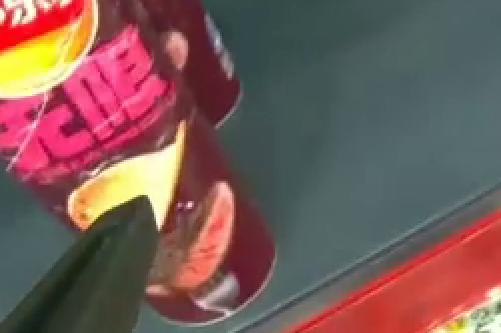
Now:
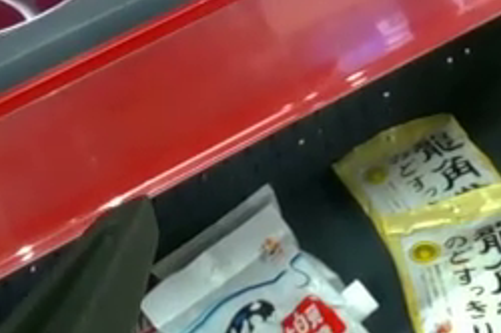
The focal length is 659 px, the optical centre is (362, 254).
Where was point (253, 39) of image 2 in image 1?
[364, 321]
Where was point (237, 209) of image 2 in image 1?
hidden
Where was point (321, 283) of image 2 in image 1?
out of view
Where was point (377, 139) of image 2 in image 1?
hidden
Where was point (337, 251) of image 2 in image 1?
hidden
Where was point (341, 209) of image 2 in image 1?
hidden
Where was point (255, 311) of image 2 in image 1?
out of view
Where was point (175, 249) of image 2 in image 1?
hidden
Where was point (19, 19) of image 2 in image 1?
[226, 312]
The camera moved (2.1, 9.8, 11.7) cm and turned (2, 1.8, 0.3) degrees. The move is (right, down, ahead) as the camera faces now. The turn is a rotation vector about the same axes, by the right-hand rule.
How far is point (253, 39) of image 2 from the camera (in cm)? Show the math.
In image 1: (364, 321)
Lens distortion: small
Without the rotation = (364, 321) rotated by (-2, -1.8, -0.3) degrees = (344, 344)
Disparity in y = 344 - 39 = 305 px
Pixels from centre = 344 - 254 = 90 px
Depth = (focal length * move down - pixels from centre * move ahead) / disparity = (659 * 9.8 - 90 * 11.7) / 305 = (6458.2 - 1053) / 305 = 5405.2 / 305 = 17.7 cm
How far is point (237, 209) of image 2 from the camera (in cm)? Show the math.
In image 1: hidden, so can't triangulate
Depth by eye ≈ 64.3 cm
